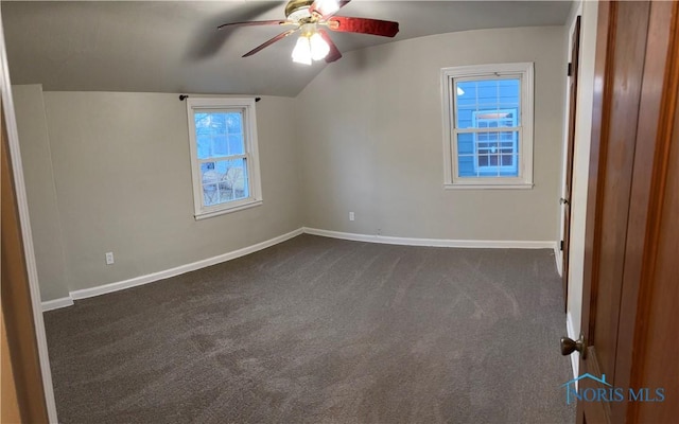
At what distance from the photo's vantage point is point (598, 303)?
104 cm

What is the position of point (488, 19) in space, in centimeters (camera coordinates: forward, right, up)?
(465, 150, 194)

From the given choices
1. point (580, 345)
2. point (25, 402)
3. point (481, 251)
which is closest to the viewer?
point (25, 402)

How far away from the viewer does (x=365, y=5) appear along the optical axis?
403cm

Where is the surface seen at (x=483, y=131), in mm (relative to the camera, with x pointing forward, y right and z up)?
(5379, 1674, 933)

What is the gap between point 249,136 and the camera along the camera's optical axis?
19.2 ft

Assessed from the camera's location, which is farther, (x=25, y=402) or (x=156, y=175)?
(x=156, y=175)

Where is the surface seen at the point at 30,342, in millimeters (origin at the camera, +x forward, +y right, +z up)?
(834, -559, -237)

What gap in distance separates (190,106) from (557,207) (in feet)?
13.8

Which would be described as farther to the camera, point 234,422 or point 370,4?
point 370,4

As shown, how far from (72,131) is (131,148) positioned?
0.53m

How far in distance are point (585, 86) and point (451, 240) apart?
3397 millimetres

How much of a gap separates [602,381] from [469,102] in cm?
482

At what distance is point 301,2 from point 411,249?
3345mm

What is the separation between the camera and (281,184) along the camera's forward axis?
632 centimetres

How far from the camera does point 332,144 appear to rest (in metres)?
6.23

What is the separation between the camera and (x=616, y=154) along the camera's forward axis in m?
0.88

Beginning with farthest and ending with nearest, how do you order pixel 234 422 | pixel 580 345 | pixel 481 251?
pixel 481 251 → pixel 234 422 → pixel 580 345

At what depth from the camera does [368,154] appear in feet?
19.5

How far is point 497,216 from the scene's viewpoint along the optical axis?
545cm

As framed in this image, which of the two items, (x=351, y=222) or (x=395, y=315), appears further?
(x=351, y=222)

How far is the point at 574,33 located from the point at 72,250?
461 centimetres

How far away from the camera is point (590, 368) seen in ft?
3.62
